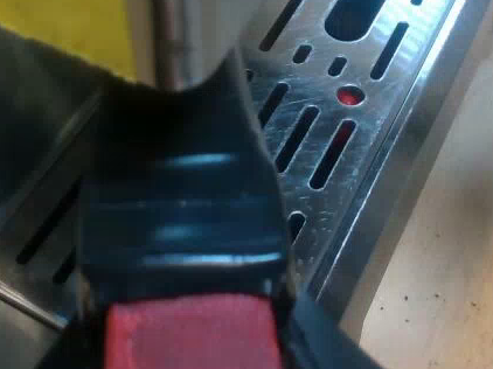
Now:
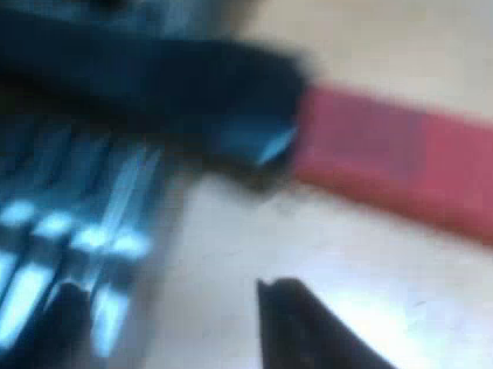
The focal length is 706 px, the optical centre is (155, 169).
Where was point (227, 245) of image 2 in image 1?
[423, 291]
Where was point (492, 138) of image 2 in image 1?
out of view
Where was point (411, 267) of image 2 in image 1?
out of view
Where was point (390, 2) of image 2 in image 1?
out of view
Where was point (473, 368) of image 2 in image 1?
out of view
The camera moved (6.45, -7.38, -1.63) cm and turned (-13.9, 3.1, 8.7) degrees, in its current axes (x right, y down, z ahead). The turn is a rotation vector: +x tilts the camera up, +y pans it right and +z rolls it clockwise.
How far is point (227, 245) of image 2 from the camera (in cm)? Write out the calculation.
Same point in image 1: (423, 291)
Lens distortion: small
Corrected for the turn = (423, 291) rotated by (13.9, -3.1, -8.7) degrees = (381, 80)
Disparity in y = 80 − 245 = -165 px
Pixels from centre = 80 − 169 = -89 px
Depth = (focal length × move down − pixels from centre × move ahead) ÷ disparity = (706 × (-7.38) − (-89) × (-1.63)) ÷ (-165) = (-5210.28 − 145.07) ÷ (-165) = -5355.35 ÷ (-165) = 32.5 cm
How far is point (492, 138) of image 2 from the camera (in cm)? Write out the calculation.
Same point in image 1: out of view, so can't triangulate
Estimated depth ≈ 12.7 cm
